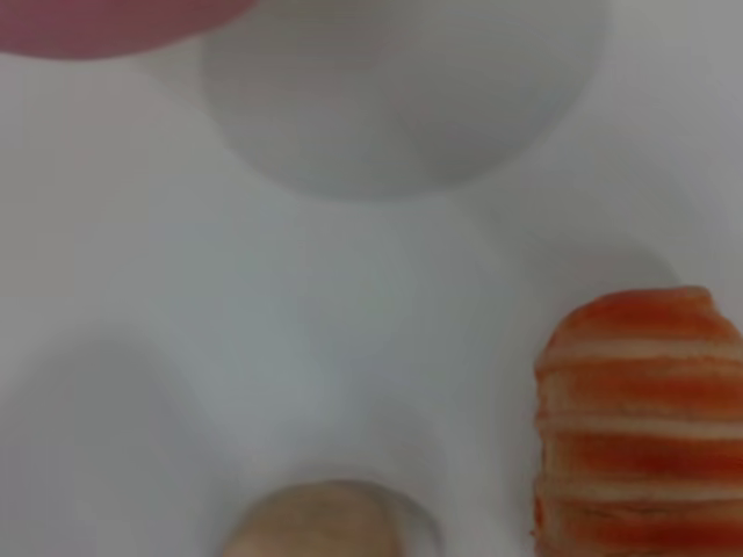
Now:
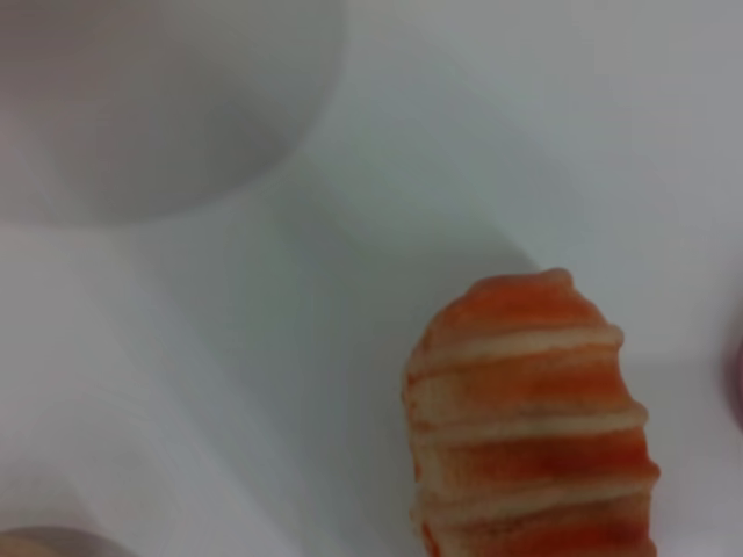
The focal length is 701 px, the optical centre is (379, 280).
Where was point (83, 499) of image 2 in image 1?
[391, 463]
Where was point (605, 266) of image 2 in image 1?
out of view
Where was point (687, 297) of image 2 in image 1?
out of view
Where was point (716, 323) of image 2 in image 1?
out of view
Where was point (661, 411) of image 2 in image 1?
out of view
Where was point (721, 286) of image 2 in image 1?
out of view
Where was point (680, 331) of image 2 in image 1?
out of view
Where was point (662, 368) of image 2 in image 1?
out of view
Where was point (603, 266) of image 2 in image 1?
out of view
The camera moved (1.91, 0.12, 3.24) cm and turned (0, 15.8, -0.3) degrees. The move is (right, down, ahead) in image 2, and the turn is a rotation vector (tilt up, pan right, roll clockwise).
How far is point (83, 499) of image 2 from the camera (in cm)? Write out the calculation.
Same point in image 1: (391, 463)
Lens distortion: small
With the camera's turn undone = (391, 463) rotated by (0, -15.8, 0.3) degrees = (193, 469)
Disparity in x = 193 - 83 = 110 px
Pixels from centre = 193 - 379 = -186 px
Depth = (focal length · move right - pixels from centre · move ahead) / disparity = (701 · 1.91 - (-186) · 3.24) / 110 = (1338.91 - (-602.64)) / 110 = 1941.55 / 110 = 17.7 cm
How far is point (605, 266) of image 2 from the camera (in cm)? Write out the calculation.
Same point in image 1: out of view, so can't triangulate
Estimated depth ≈ 21.9 cm
